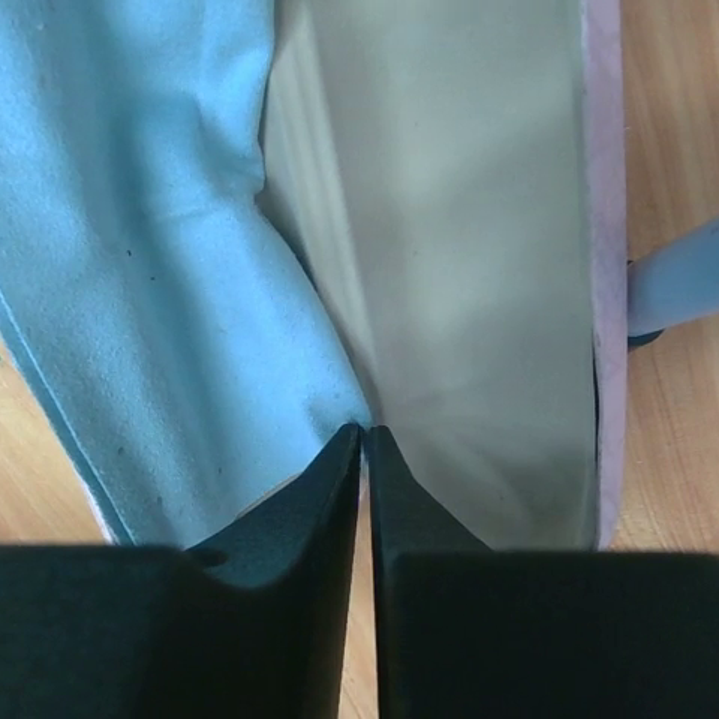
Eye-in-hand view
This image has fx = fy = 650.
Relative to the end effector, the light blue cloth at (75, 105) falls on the left.
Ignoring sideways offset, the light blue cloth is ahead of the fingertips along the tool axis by 2.3 cm.
